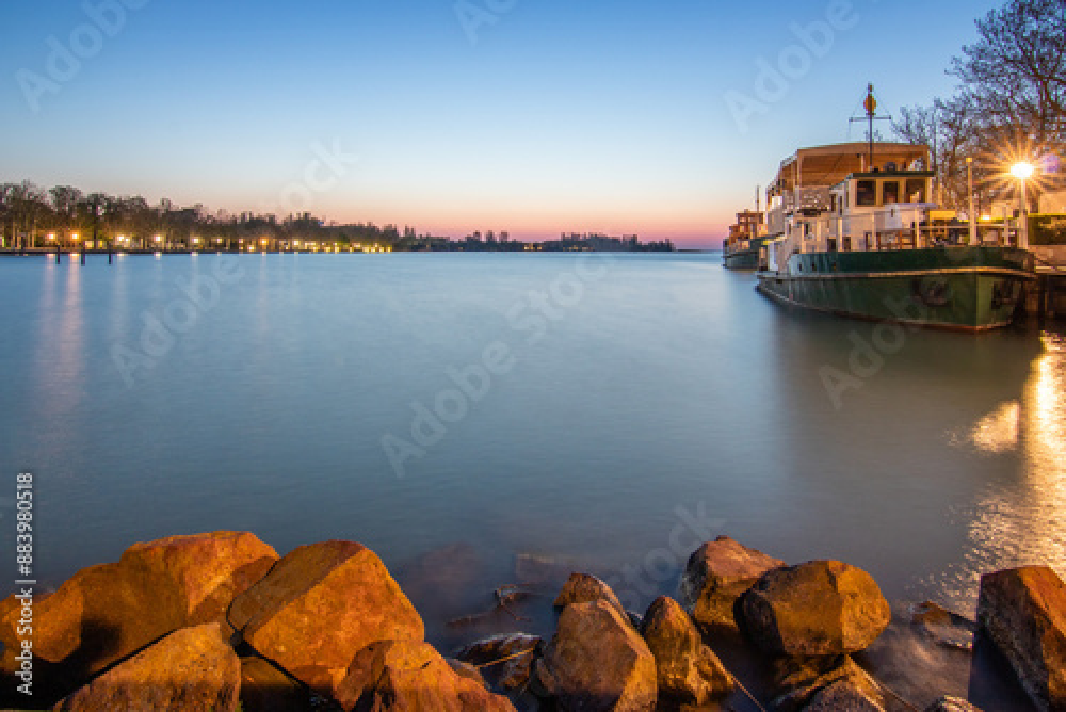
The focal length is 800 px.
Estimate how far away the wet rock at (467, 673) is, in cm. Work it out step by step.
Edges: (447, 662), (490, 685)
Physical span ≈ 28.0 cm
Span in pixels = √((490 - 447)² + (685 - 662)²) = 49 px
Distance = focal length · physical span / span in pixels = 800 · 28.0 / 49 = 457.1 cm
